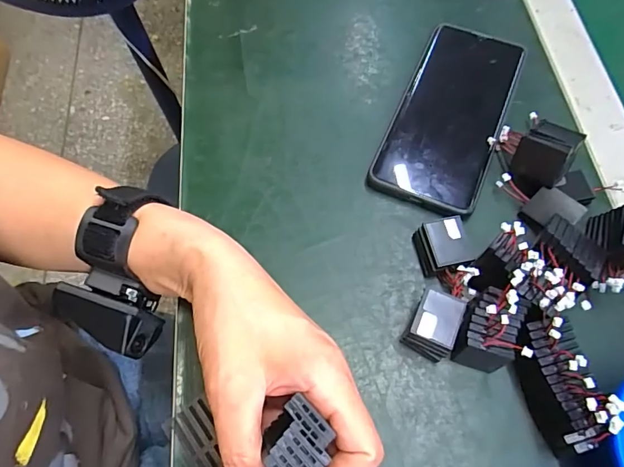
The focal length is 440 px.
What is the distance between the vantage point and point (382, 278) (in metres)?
0.291

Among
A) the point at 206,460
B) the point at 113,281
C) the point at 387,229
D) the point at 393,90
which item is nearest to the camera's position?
the point at 206,460

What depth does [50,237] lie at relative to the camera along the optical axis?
270 millimetres

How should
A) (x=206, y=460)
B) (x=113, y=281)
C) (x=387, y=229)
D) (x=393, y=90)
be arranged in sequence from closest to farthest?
(x=206, y=460) → (x=113, y=281) → (x=387, y=229) → (x=393, y=90)

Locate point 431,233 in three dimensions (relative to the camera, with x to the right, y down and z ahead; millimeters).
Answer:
(76, 0, 283)

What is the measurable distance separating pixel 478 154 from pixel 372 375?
0.561 feet

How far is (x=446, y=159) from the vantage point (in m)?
0.314

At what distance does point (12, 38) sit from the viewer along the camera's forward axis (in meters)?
1.343

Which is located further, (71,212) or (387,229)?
(387,229)

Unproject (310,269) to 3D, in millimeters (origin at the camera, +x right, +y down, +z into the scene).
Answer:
(-1, 24, 291)

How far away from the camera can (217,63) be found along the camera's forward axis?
36.7 centimetres

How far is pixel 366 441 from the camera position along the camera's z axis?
0.657 feet

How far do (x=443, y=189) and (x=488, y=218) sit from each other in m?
0.038

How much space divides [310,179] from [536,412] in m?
0.204

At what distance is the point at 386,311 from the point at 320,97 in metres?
0.178

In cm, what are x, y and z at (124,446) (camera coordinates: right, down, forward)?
(-15.7, 17.9, 37.3)

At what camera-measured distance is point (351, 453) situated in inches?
7.93

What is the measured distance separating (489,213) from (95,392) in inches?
13.41

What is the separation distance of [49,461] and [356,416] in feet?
0.643

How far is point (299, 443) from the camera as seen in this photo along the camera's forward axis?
7.91 inches

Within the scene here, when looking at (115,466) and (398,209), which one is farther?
(115,466)

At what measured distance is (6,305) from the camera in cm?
27.5

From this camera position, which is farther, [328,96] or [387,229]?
[328,96]
